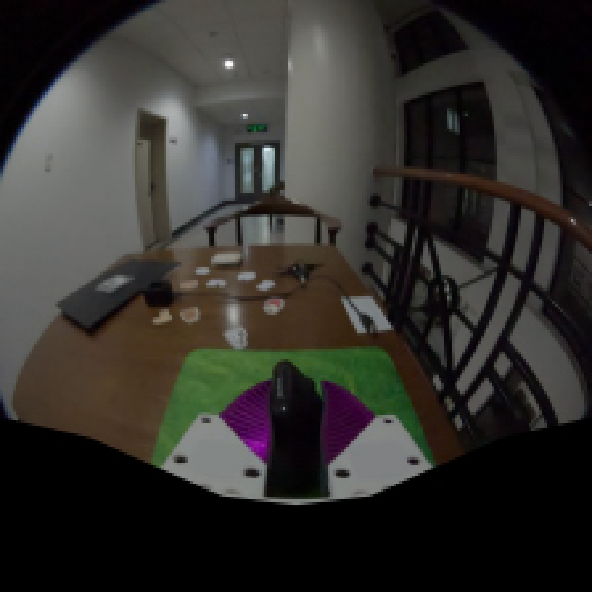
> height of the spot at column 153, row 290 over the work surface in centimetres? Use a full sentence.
Relative to the work surface, the height of the spot at column 153, row 290 is 3.0 cm.
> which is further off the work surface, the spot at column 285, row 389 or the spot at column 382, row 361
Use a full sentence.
The one that's higher is the spot at column 285, row 389.
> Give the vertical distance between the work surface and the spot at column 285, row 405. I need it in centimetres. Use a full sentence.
Measured up from the work surface, the spot at column 285, row 405 is at 10.0 cm.
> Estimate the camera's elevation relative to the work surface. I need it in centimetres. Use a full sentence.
The lens's height over the work surface is 20.5 cm.
